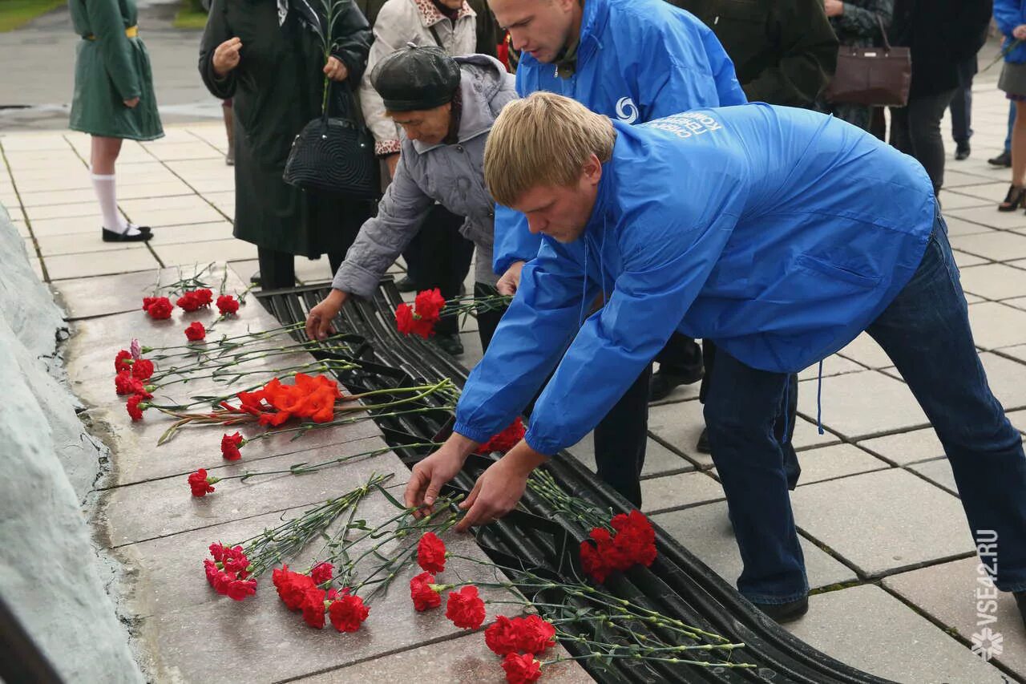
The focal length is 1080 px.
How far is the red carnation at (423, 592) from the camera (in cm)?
218.0
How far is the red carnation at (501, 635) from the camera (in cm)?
199.1
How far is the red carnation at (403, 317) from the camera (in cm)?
368.2
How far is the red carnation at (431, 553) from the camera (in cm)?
223.0
